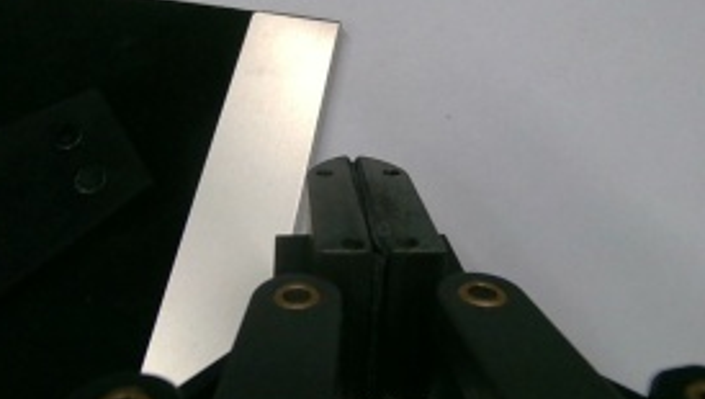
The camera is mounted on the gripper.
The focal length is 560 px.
**Does the surface at column 369, row 145 appear deeper in the image than the surface at column 351, row 328?**
Yes.

**Please identify which of the surface at column 45, row 160 and the surface at column 369, row 258 is nearest the camera.**
The surface at column 369, row 258.

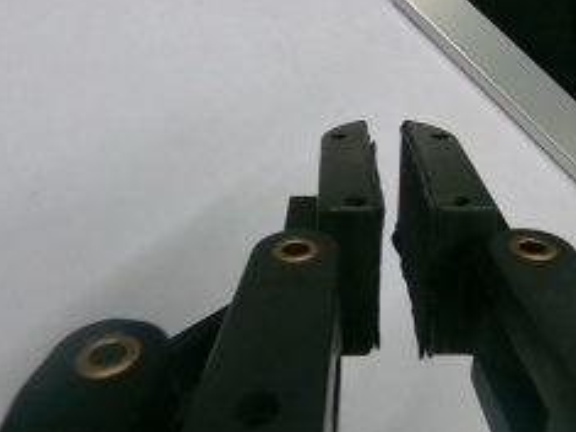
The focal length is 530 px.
**Does the surface at column 72, row 187 appear deeper in the image than the surface at column 214, row 30?**
No.

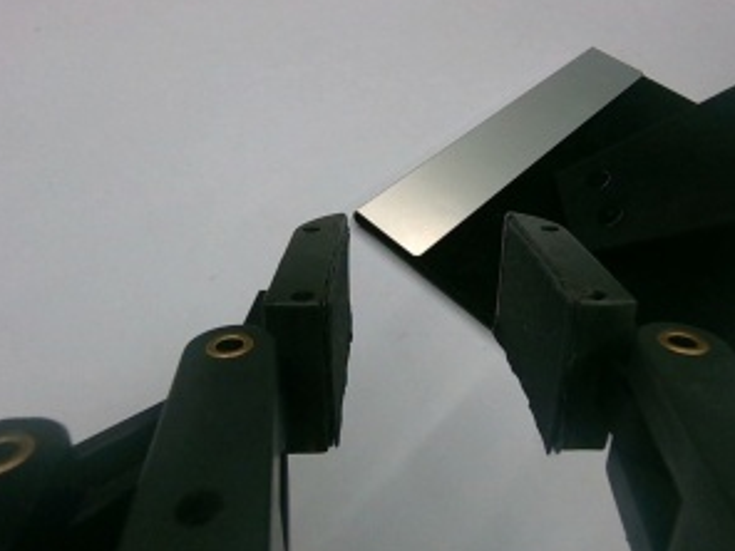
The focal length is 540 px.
**Does the surface at column 713, row 348 appear deeper in the image than the surface at column 482, row 311?**
No.

